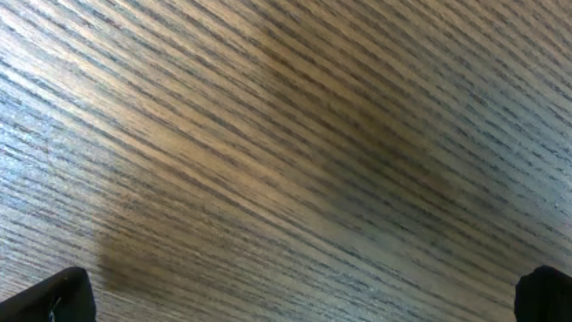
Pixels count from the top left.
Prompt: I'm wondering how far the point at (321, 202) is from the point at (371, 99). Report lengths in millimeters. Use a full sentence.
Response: The direct distance between the point at (371, 99) and the point at (321, 202) works out to 26 millimeters.

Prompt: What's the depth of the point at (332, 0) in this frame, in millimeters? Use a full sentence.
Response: The z-distance from the camera to the point at (332, 0) is 85 millimeters.

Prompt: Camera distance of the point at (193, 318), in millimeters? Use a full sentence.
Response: The camera depth at the point at (193, 318) is 114 millimeters.

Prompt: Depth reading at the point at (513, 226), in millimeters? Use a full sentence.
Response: Along the camera's viewing axis, the point at (513, 226) is 108 millimeters out.

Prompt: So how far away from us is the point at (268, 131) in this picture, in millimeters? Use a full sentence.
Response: The depth of the point at (268, 131) is 96 millimeters.

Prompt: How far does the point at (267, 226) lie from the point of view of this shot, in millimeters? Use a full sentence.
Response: Looking through the camera, the point at (267, 226) is about 105 millimeters away.

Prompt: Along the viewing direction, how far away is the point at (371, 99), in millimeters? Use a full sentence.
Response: The range from the camera to the point at (371, 99) is 94 millimeters.

